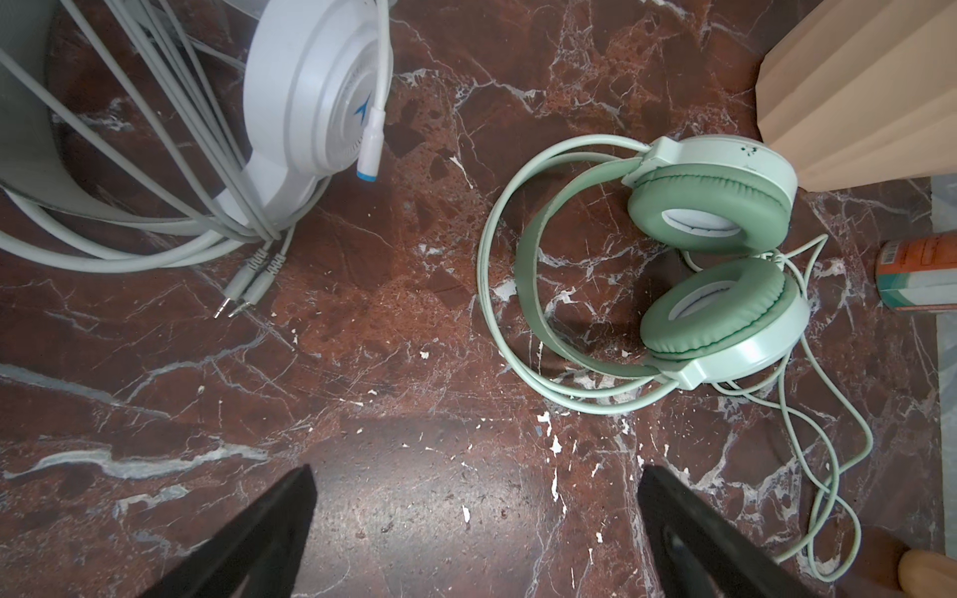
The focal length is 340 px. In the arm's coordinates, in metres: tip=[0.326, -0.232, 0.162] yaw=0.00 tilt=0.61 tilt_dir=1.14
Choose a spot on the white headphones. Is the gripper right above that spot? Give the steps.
White headphones: pixel (315, 93)
Going straight down, the gripper lands at: (413, 392)
Offset right in the picture ≈ -0.054 m
Offset up in the picture ≈ 0.141 m
Picture right, in the arm's axes = (cos(yaw), sin(yaw)) = (cos(0.00), sin(0.00)) = (1.000, 0.000)
Picture up, in the arm's axes = (-sin(yaw), cos(yaw)) = (0.000, 1.000)
Move = offset right * picture right + offset up * picture up = -0.054 * (1.000, 0.000) + 0.141 * (0.000, 1.000) = (-0.054, 0.141) m
New position = tip + move = (0.326, -0.232) + (-0.054, 0.141) = (0.272, -0.091) m
Distance to move = sqrt((-0.054)^2 + 0.141^2) = 0.151 m
Lined up (within 0.02 m)? 0.151 >= 0.02, so no
